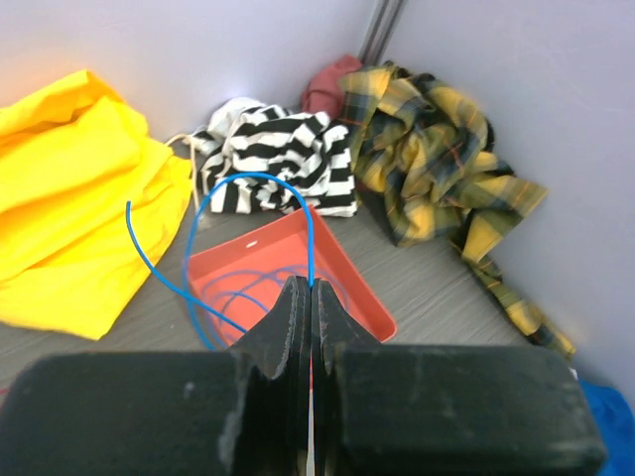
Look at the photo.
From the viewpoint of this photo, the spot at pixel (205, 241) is 52.7 cm away.
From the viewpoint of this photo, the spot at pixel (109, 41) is 41.6 cm away.
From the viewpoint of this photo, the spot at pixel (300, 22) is 54.1 cm away.
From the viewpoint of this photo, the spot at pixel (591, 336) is 54.7 cm away.
